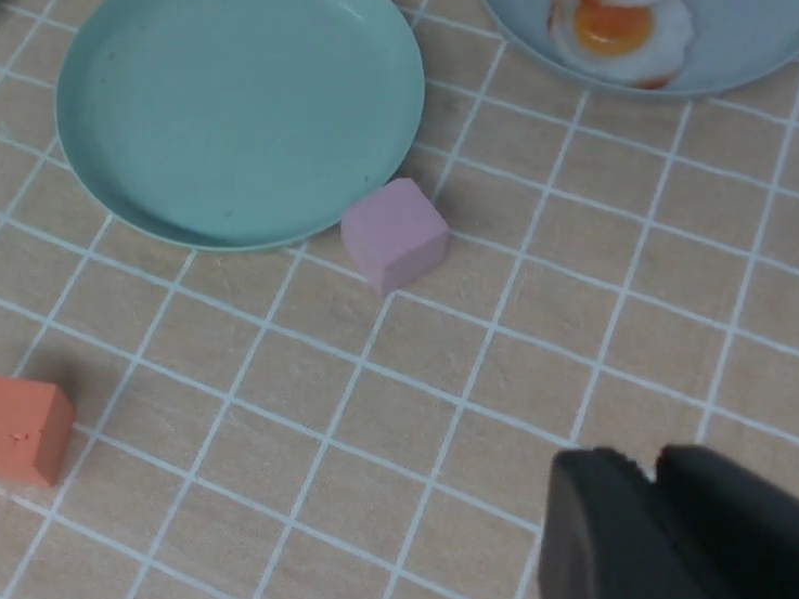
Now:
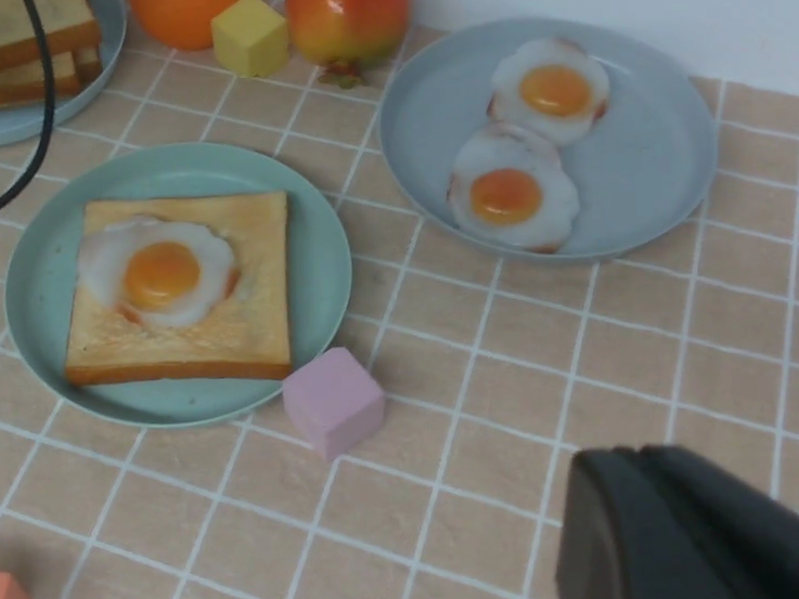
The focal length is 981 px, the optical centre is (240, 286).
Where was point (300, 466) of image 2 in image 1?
[353, 299]
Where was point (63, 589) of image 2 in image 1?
[107, 404]
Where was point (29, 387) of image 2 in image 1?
[79, 200]
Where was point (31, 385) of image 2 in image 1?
[81, 198]
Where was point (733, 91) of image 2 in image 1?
out of view
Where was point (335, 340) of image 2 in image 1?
[400, 170]
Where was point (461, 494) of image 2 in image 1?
[517, 337]
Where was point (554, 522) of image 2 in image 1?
[612, 371]
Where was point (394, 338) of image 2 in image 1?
[462, 172]
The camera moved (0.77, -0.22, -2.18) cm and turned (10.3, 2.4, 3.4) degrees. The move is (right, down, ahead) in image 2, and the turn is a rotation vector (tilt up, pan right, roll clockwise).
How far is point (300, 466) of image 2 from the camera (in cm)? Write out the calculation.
Same point in image 1: (353, 299)
Lens distortion: small
With the camera's turn undone = (353, 299) rotated by (-10.3, -2.4, -3.4) degrees = (319, 472)
Disparity in x = 319 − 300 = 19 px
Pixels from centre = 319 − 240 = 79 px
Depth = (focal length × move right − pixels from centre × move ahead) ÷ disparity = (981 × 0.77 − 79 × (-2.18)) ÷ 19 = (755.37 − (-172.22)) ÷ 19 = 927.59 ÷ 19 = 48.8 cm
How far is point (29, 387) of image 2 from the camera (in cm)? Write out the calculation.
Same point in image 1: (79, 200)
Lens distortion: small
With the camera's turn undone = (79, 200) rotated by (-10.3, -2.4, -3.4) degrees = (37, 388)
Disparity in x = 37 − 29 = 8 px, too small to triangulate
Estimated depth ≈ 52.0 cm
